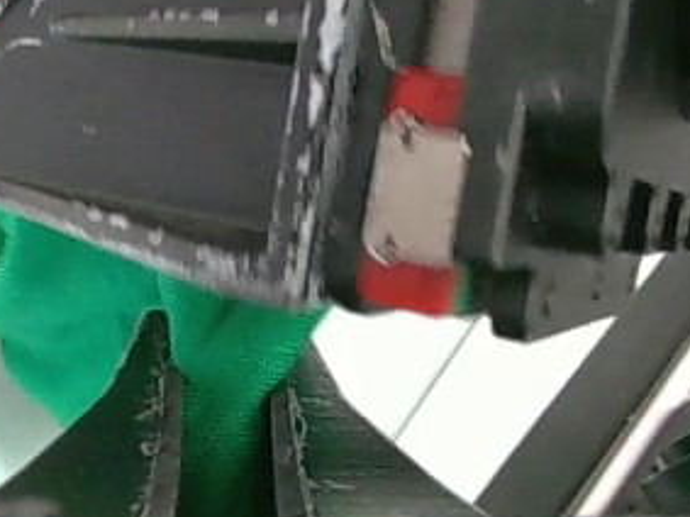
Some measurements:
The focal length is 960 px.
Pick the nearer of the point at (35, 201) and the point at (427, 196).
the point at (427, 196)
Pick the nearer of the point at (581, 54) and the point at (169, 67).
the point at (581, 54)
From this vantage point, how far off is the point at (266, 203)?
3.8 in
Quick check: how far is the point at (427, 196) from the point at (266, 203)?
0.9 in
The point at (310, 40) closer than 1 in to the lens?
no
